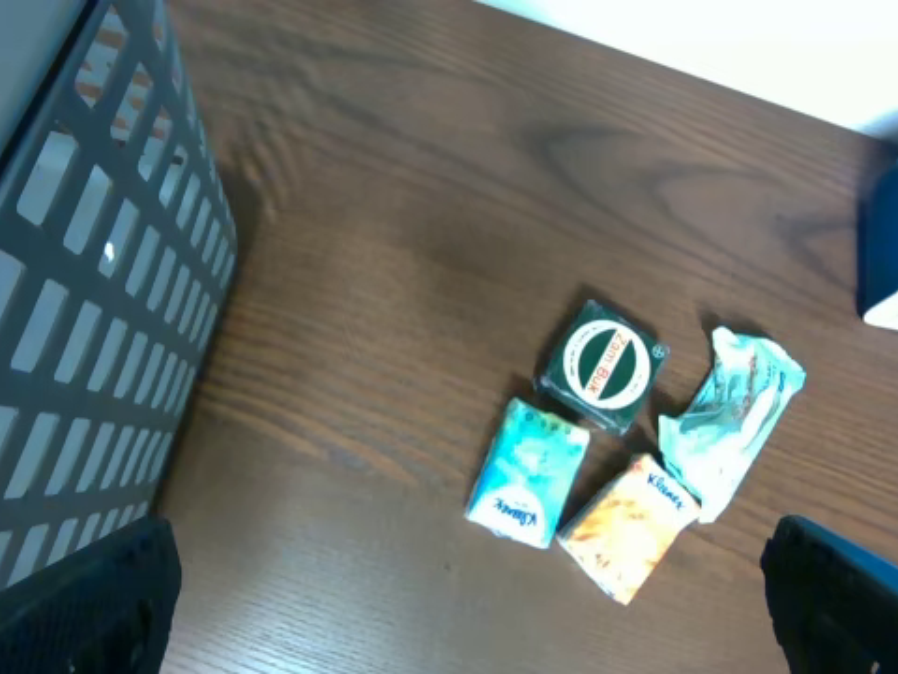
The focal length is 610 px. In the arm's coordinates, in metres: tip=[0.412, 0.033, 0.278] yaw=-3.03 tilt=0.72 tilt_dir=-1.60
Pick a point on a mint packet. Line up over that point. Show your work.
Mint packet: pixel (539, 446)
Spot straight below the gripper: (404, 512)
Gap right in the picture ≈ 0.077 m
Gap up in the picture ≈ 0.039 m
Picture right, in the arm's axes = (cos(yaw), sin(yaw)) = (cos(-3.03), sin(-3.03)) = (-0.994, -0.111)
Picture up, in the arm's axes = (-sin(yaw), cos(yaw)) = (0.111, -0.994)
Move = gap right × picture right + gap up × picture up = 0.077 × (-0.994, -0.111) + 0.039 × (0.111, -0.994) = (-0.072, -0.047) m
Goal = tip + move = (0.412, 0.033) + (-0.072, -0.047) = (0.340, -0.014) m
Distance to move = √((-0.072)² + (-0.047)²) = 0.086 m
Lined up before moving (within 0.02 m)? 0.086 ≥ 0.02, so no
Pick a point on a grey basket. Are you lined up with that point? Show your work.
Grey basket: pixel (43, 289)
Spot straight below the gripper: (404, 512)
Gap right in the picture ≈ -0.109 m
Gap up in the picture ≈ 0.062 m
Picture right, in the arm's axes = (cos(yaw), sin(yaw)) = (cos(-3.03), sin(-3.03)) = (-0.994, -0.111)
Picture up, in the arm's axes = (-sin(yaw), cos(yaw)) = (0.111, -0.994)
Move = gap right × picture right + gap up × picture up = -0.109 × (-0.994, -0.111) + 0.062 × (0.111, -0.994) = (0.115, -0.050) m
Goal = tip + move = (0.412, 0.033) + (0.115, -0.050) = (0.527, -0.017) m
Distance to move = √(0.115² + (-0.050)²) = 0.125 m
Lined up (within 0.02 m)? 0.125 ≥ 0.02, so no
